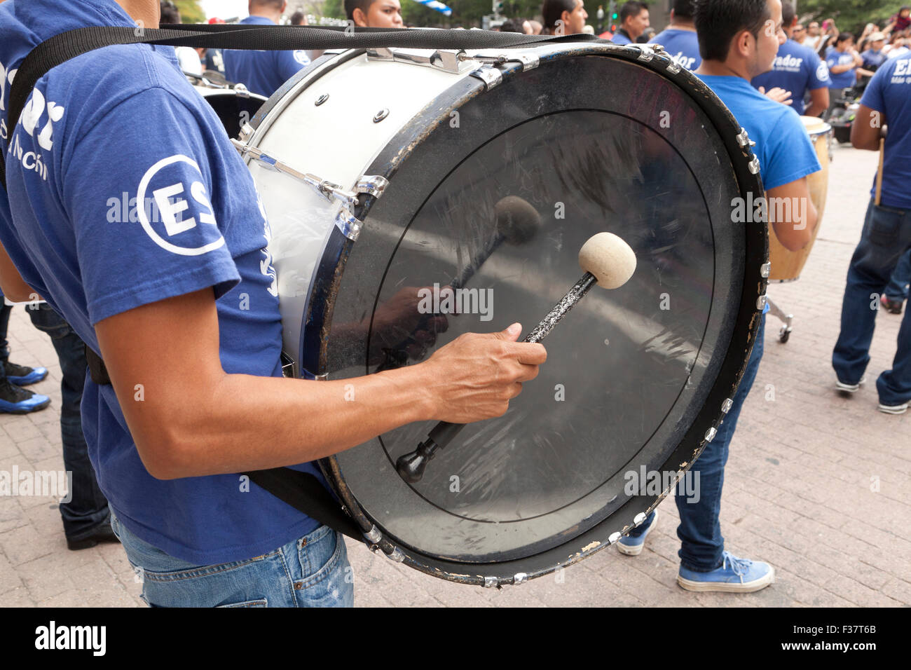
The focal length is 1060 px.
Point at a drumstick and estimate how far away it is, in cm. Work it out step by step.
Location: (598, 270)
Edges: (403, 476), (623, 242)
Span in pixels = sqrt((623 - 403)**2 + (476 - 242)**2) = 321 px
Physical span ~ 37.0 cm
Depth = focal length * physical span / span in pixels = 1060 * 37.0 / 321 = 122.2 cm
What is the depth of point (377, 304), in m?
1.13
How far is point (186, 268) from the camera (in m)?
0.92
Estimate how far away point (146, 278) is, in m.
0.91
